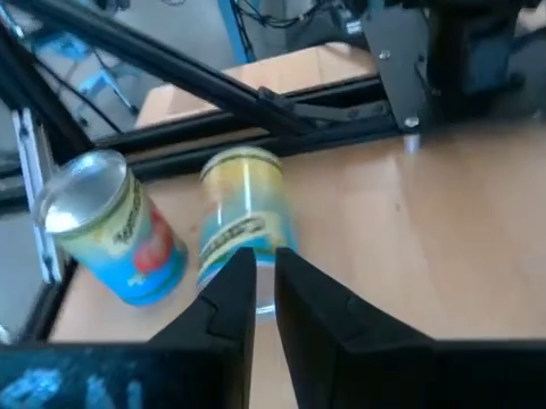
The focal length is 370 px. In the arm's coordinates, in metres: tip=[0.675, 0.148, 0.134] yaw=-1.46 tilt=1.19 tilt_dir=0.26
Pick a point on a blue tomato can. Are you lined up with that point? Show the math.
Blue tomato can: at (247, 222)
Where the gripper would land, going straight down: (340, 404)
Gap right in the picture ≈ -0.026 m
Gap up in the picture ≈ 0.080 m
Picture right, in the arm's axes = (cos(yaw), sin(yaw)) = (cos(-1.46), sin(-1.46)) = (0.111, -0.994)
Picture up, in the arm's axes = (-sin(yaw), cos(yaw)) = (0.994, 0.111)
Move = gap right * picture right + gap up * picture up = -0.026 * (0.111, -0.994) + 0.080 * (0.994, 0.111) = (0.077, 0.035) m
Goal = tip + move = (0.675, 0.148) + (0.077, 0.035) = (0.752, 0.183) m
Distance to move = sqrt(0.077^2 + 0.035^2) = 0.085 m
Lined up (within 0.02 m)? 0.085 >= 0.02, so no
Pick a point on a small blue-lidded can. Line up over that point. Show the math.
Small blue-lidded can: at (94, 210)
Where the gripper would land, going straight down: (340, 404)
Gap right in the picture ≈ -0.111 m
Gap up in the picture ≈ 0.089 m
Picture right, in the arm's axes = (cos(yaw), sin(yaw)) = (cos(-1.46), sin(-1.46)) = (0.111, -0.994)
Picture up, in the arm's axes = (-sin(yaw), cos(yaw)) = (0.994, 0.111)
Move = gap right * picture right + gap up * picture up = -0.111 * (0.111, -0.994) + 0.089 * (0.994, 0.111) = (0.076, 0.120) m
Goal = tip + move = (0.675, 0.148) + (0.076, 0.120) = (0.751, 0.268) m
Distance to move = sqrt(0.076^2 + 0.120^2) = 0.142 m
Lined up before moving (within 0.02 m)? 0.142 >= 0.02, so no
